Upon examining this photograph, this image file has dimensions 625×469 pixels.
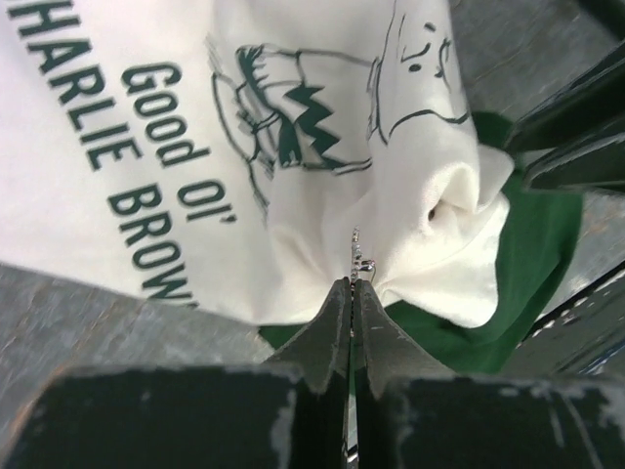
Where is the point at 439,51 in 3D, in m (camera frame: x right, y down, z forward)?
(0.053, -0.076, 0.169)

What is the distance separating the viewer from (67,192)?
25.5 cm

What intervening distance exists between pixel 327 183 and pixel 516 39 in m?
0.18

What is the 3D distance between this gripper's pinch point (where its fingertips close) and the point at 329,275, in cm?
7.6

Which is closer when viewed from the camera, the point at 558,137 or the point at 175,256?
the point at 558,137

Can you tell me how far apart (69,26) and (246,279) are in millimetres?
164

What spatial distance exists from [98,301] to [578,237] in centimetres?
34.0

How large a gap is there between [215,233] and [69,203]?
82mm

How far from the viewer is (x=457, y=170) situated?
0.475 feet

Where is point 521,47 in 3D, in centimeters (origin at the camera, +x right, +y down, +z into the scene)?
(14.7, -13.2, 28.1)

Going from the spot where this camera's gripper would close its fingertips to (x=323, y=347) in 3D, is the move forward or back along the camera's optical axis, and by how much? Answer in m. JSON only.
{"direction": "back", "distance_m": 0.062}

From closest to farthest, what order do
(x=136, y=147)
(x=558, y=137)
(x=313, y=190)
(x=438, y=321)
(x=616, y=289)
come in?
1. (x=558, y=137)
2. (x=313, y=190)
3. (x=136, y=147)
4. (x=438, y=321)
5. (x=616, y=289)

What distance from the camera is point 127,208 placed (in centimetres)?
26.1

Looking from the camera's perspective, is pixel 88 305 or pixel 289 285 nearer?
pixel 289 285

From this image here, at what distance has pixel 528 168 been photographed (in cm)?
15.1

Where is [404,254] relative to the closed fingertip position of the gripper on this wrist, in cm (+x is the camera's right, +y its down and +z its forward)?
(1.9, -1.2, 0.1)

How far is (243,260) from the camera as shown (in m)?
0.26

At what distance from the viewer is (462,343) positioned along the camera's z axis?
0.31 m

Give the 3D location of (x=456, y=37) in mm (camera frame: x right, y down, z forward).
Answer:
(97, -132, 274)

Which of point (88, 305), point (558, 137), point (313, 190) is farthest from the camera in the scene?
point (88, 305)

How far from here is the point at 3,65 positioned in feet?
0.78

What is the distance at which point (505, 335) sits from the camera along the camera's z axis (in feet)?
1.02

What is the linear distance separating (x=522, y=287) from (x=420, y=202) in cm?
19.6

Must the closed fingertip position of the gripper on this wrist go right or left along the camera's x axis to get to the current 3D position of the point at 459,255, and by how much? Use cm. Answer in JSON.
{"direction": "right", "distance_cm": 4.7}

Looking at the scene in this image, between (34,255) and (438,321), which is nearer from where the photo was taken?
(34,255)

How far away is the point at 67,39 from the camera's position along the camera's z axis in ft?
0.77

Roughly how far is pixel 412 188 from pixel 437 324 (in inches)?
7.02
